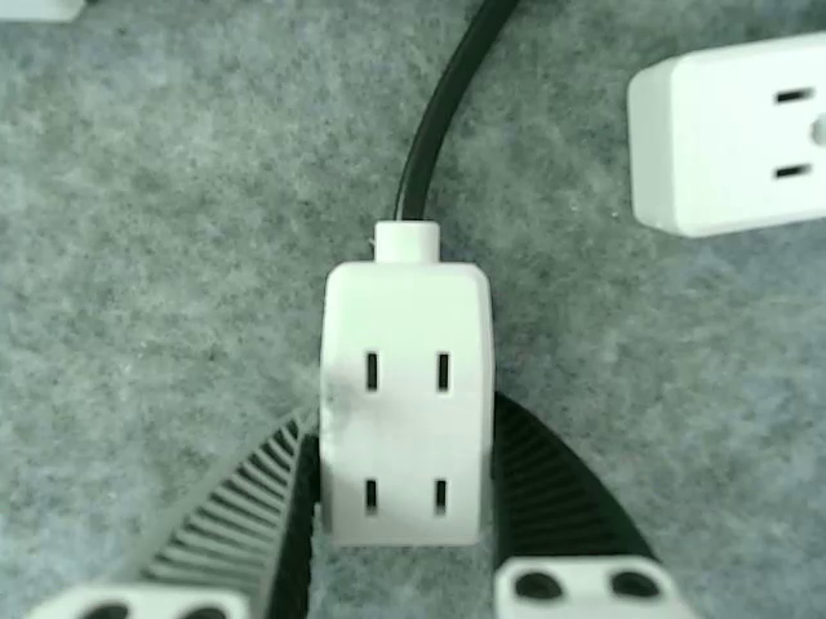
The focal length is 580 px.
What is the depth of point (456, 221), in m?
0.118
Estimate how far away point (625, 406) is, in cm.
13.4
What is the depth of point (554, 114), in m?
0.115
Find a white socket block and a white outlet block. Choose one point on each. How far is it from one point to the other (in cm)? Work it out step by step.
White socket block: at (727, 123), depth ~ 9.9 cm
White outlet block: at (408, 332), depth ~ 9.6 cm
Gap in the image plane ~ 6.4 cm
Depth gap = 9.9 - 9.6 = 0.3 cm
Distance = sqrt(gap in the image plane**2 + depth gap**2) = sqrt(6.4**2 + 0.3**2) = 6.4 cm
